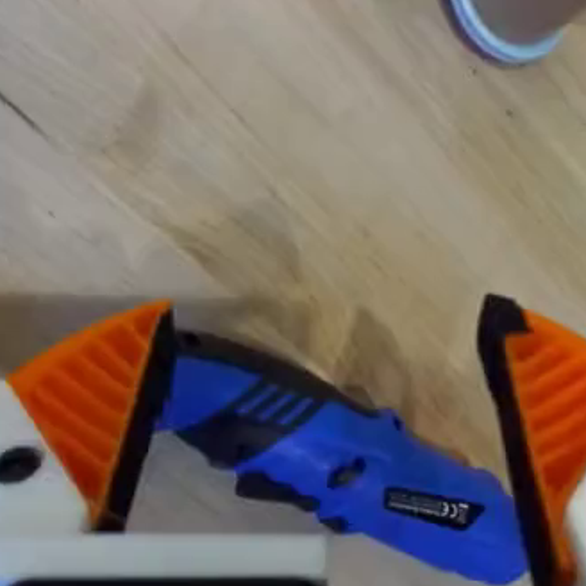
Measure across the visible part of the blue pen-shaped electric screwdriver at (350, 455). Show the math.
True size ≈ 4.9 cm
Edges: (325, 523), (368, 408)
Size in the image = √((368 − 325)² + (523 − 408)²) = 123 px
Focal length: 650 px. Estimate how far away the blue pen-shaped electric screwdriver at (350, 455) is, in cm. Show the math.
Depth = focal length × true size ÷ size in the image = 650 × 4.9 ÷ 123 = 25.9 cm
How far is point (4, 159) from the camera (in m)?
0.245
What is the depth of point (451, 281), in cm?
33.2
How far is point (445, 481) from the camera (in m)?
0.268
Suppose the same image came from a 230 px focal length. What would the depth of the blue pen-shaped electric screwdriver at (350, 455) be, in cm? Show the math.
Depth = focal length × true size ÷ size in the image = 230 × 4.9 ÷ 123 = 9.2 cm
